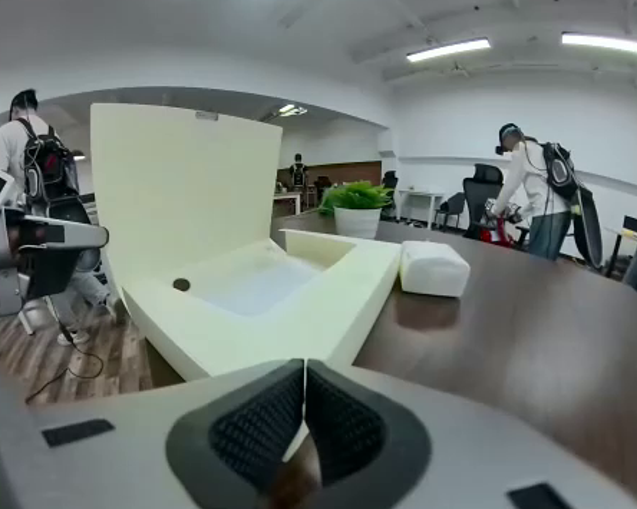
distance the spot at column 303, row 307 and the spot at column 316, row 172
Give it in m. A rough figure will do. 7.0 m
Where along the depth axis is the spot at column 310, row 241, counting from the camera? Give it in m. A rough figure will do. 0.4 m
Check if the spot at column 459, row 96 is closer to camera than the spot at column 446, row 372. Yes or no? no
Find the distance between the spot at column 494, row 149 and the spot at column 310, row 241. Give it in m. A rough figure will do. 4.5 m
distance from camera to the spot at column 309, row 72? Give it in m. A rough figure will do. 2.8 m
